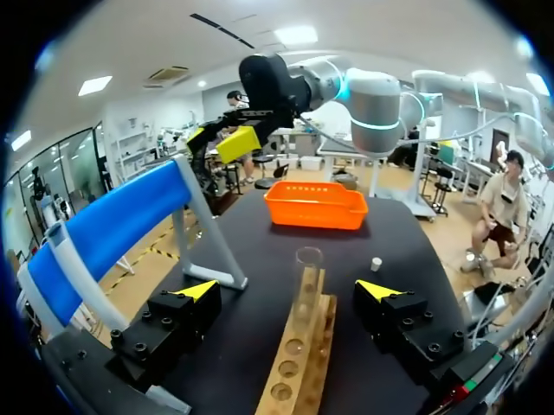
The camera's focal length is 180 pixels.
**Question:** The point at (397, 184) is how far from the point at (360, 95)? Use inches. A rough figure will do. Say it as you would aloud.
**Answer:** one hundred thirty-three inches

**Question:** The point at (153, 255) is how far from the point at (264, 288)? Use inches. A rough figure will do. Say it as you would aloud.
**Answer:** seventy-two inches

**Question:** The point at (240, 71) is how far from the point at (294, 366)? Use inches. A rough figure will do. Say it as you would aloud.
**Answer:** fifteen inches

